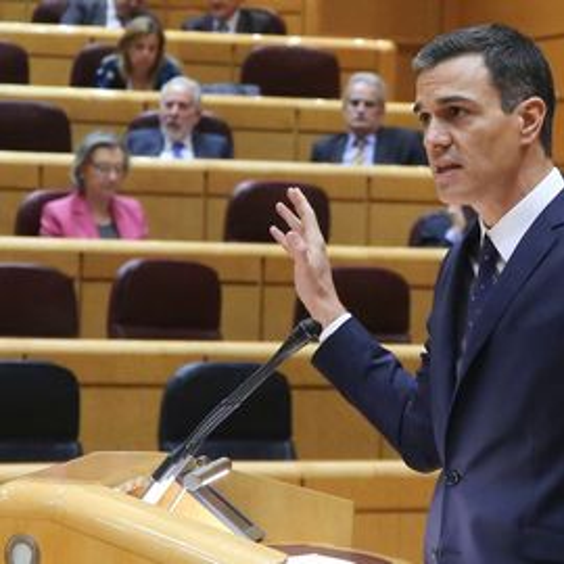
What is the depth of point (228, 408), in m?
3.143
